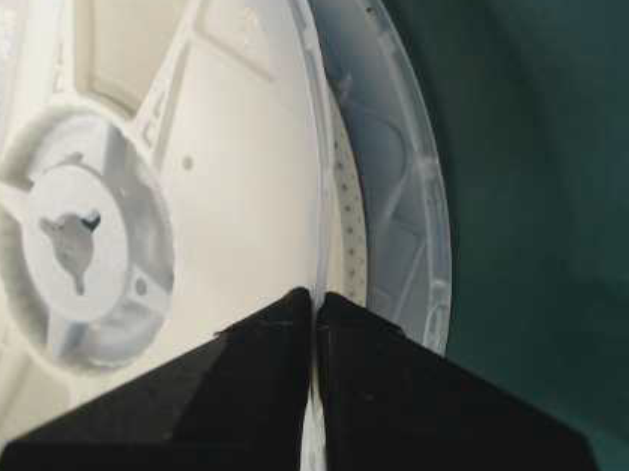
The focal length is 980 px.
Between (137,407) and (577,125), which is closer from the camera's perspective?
(137,407)

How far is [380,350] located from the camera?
11.6cm

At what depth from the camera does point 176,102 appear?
0.191 metres

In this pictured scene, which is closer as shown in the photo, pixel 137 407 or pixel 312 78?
pixel 137 407

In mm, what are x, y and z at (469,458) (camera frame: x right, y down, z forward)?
(13, 19, 80)

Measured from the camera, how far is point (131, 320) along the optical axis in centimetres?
20.8

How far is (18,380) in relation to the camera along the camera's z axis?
9.10 inches

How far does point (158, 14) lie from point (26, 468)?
124 millimetres

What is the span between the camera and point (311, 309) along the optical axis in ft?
0.464

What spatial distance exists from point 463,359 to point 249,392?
0.072m

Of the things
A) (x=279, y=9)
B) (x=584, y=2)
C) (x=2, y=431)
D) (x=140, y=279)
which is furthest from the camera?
(x=2, y=431)

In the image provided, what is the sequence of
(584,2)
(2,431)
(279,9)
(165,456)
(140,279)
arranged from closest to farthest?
1. (165,456)
2. (584,2)
3. (279,9)
4. (140,279)
5. (2,431)

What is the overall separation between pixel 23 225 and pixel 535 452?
0.169m

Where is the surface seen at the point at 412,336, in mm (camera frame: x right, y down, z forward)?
(17, 18, 171)

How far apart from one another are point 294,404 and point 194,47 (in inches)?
3.52

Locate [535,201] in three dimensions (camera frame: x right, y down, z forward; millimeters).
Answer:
(36, -5, 158)

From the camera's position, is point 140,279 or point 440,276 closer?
point 440,276

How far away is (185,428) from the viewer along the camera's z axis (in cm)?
9.3

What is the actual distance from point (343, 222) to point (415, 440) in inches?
3.51

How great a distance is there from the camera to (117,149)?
205 millimetres

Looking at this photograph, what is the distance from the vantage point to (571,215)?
0.155m

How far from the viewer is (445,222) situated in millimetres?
166

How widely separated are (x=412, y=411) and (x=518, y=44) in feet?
0.274
